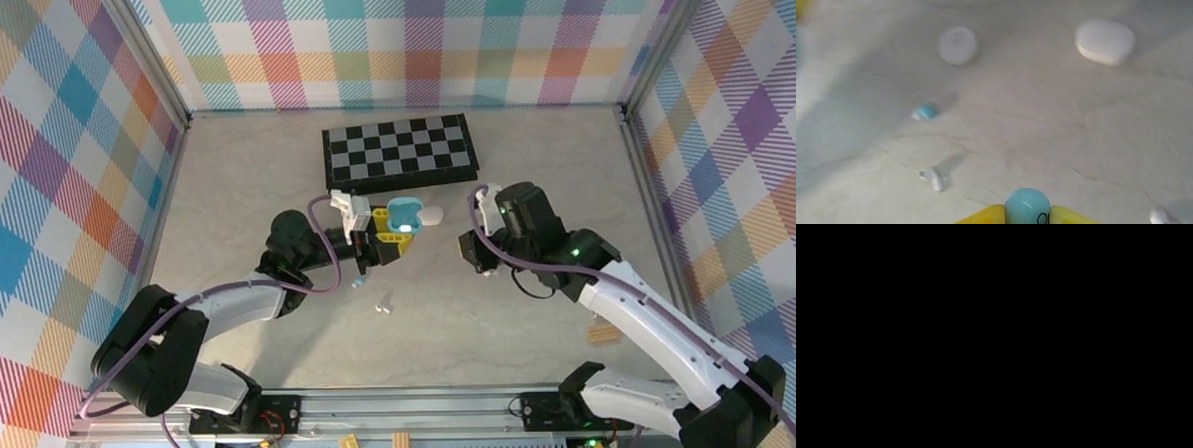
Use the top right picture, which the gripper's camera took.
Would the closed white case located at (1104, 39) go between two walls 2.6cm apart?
No.
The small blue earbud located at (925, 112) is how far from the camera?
34.1cm.
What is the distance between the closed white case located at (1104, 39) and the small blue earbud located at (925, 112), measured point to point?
21.8cm.
